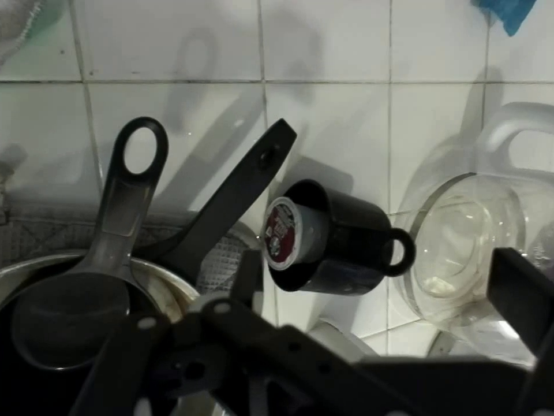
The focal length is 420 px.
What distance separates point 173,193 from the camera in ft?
0.94

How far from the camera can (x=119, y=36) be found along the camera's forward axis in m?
0.25

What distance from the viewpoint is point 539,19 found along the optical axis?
39.2cm

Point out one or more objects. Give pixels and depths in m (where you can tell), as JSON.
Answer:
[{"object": "black scoop", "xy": [355, 230], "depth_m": 0.255}, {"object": "glass carafe", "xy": [464, 230]}]

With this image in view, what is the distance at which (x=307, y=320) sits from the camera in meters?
0.35

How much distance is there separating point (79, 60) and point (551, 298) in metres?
0.26

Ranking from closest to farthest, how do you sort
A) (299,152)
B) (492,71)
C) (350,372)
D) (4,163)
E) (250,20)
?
1. (350,372)
2. (4,163)
3. (250,20)
4. (299,152)
5. (492,71)

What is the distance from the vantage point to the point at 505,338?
1.072ft

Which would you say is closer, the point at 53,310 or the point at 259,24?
the point at 53,310

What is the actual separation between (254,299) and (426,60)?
29.6 cm

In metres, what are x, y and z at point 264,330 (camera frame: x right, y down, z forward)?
(-0.003, 0.029, 0.100)

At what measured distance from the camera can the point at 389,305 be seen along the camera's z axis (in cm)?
38.4

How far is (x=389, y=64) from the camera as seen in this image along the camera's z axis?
33.4 centimetres

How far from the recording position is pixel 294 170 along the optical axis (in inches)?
12.53

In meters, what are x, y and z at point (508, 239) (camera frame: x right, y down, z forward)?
(0.219, 0.030, 0.389)

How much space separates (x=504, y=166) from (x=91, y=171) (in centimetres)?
31.5

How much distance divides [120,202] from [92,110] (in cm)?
8.4
